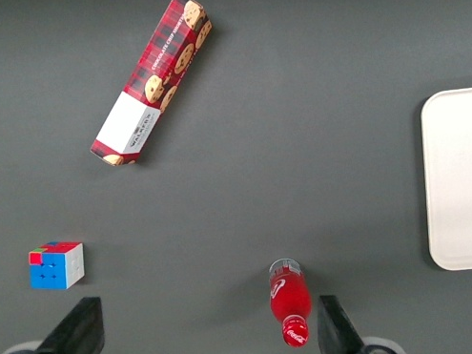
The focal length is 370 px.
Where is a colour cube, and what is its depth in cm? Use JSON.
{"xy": [55, 264], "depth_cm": 54.4}
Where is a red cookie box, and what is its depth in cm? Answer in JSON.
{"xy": [153, 78], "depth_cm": 47.2}
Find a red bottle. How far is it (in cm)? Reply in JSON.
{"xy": [289, 303], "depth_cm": 46.4}
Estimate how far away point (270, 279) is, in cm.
56.1
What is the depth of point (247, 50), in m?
0.543
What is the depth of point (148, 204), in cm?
57.4
